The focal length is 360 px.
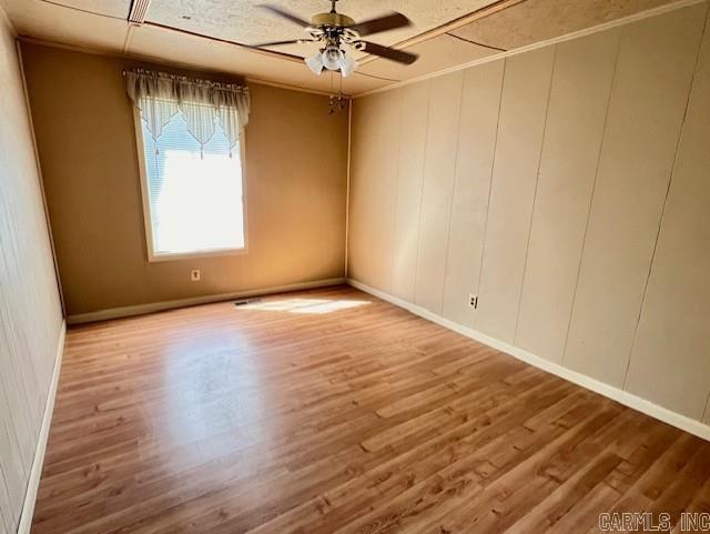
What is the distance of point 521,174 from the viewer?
113 inches

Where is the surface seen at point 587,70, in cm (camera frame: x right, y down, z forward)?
(154, -130, 241)

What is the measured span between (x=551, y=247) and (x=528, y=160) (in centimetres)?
69

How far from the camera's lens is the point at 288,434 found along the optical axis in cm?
204

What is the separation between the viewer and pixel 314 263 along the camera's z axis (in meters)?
4.81

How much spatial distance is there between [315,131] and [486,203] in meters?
2.34

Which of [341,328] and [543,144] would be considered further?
[341,328]

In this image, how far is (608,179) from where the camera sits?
2.38m

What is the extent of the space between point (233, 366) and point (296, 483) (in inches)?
49.9

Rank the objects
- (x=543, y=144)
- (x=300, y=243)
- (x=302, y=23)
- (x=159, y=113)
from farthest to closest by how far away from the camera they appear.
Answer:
(x=300, y=243), (x=159, y=113), (x=543, y=144), (x=302, y=23)

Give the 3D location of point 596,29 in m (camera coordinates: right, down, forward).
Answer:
(1.54, -1.51, 2.33)

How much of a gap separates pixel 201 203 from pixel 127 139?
0.86 metres

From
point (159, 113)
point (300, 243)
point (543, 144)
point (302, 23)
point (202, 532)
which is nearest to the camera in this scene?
point (202, 532)

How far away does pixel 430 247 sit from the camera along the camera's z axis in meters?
3.74

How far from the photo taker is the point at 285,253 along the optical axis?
15.0 feet

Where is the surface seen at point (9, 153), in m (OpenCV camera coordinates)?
(-1.97, -0.65, 2.08)

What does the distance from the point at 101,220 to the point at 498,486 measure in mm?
3801

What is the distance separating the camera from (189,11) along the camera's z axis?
2273 mm

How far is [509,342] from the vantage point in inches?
122

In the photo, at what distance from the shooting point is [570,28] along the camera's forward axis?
2352 mm

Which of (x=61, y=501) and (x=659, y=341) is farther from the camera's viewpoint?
(x=659, y=341)

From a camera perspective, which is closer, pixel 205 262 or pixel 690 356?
pixel 690 356

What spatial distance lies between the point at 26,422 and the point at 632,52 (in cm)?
380
